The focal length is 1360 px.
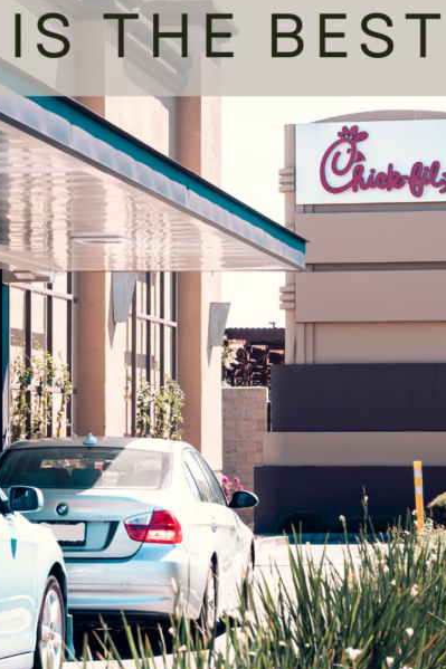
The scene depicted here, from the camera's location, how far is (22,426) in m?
21.3

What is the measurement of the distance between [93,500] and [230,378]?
38175 mm

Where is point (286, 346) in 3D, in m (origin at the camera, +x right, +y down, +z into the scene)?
(1.59, 0.31, 33.95)

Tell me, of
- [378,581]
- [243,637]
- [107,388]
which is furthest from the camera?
[107,388]

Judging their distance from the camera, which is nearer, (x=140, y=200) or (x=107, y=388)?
(x=140, y=200)

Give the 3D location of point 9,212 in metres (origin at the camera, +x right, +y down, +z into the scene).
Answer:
(-2.10, -1.20, 13.34)

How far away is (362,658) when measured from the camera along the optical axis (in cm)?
643

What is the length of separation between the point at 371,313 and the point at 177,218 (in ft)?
65.0

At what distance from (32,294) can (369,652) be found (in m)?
15.8

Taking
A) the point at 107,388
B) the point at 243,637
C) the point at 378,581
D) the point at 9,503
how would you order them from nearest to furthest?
the point at 243,637
the point at 378,581
the point at 9,503
the point at 107,388

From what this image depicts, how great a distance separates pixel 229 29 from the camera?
29.3 meters

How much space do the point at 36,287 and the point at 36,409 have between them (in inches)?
76.4

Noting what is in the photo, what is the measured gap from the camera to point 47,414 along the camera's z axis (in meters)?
22.2

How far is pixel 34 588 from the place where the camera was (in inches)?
336

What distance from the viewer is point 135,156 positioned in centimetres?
1155

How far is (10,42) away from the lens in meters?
19.6

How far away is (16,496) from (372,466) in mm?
24338

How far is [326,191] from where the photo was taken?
33176 millimetres

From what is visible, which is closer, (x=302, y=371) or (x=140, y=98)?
(x=140, y=98)

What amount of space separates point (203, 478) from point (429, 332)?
22.1 meters

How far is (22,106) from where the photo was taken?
30.5ft

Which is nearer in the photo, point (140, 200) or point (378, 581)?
point (378, 581)

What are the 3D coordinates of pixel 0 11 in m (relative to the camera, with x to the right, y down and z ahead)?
(-3.14, -4.56, 19.07)
